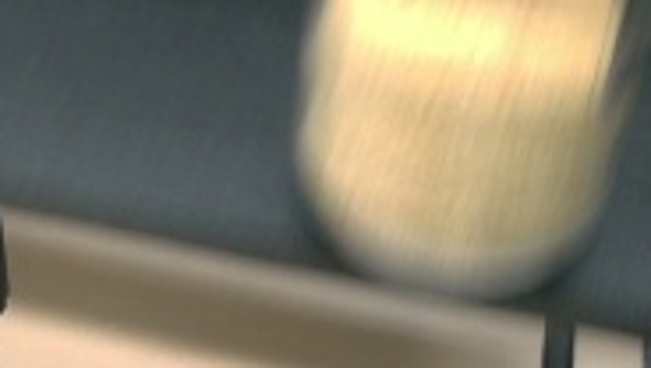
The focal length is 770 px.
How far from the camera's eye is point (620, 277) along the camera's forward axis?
0.196 m

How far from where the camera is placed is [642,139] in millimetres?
228

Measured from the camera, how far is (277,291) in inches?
16.72

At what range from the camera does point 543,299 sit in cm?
19.3

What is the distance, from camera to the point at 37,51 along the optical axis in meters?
0.242

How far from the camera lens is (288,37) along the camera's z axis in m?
0.253

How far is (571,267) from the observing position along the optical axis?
198 millimetres

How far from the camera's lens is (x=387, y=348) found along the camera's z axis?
0.402m

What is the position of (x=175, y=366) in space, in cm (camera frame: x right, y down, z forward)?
(-7.8, 9.3, 40.8)

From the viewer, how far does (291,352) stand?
404 mm

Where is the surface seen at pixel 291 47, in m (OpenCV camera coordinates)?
(-0.011, -0.045, 0.249)
